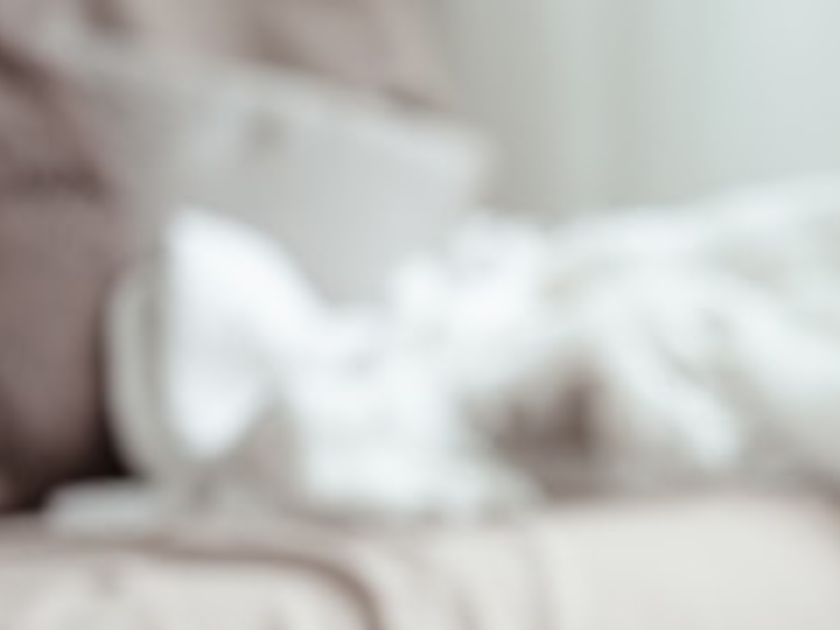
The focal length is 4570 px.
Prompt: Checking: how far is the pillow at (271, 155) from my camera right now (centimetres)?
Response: That's 266.5 centimetres.

